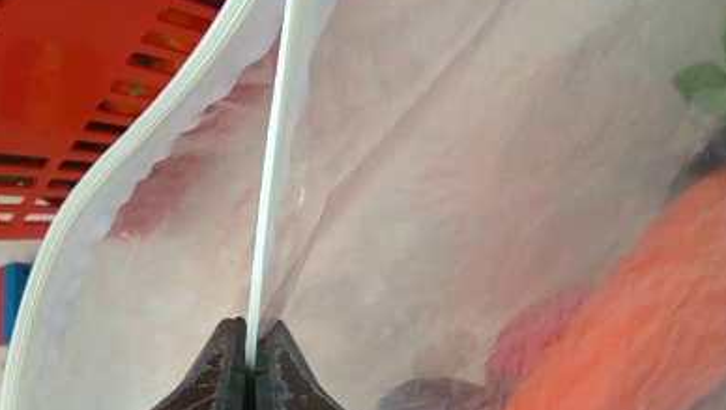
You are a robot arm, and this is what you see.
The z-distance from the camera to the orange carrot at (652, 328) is 240 millimeters.
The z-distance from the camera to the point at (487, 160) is 182 millimeters.
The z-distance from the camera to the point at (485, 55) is 166 millimeters.
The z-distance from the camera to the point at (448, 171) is 176 millimeters.
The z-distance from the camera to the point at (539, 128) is 190 millimeters.
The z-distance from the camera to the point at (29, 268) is 616 millimeters.
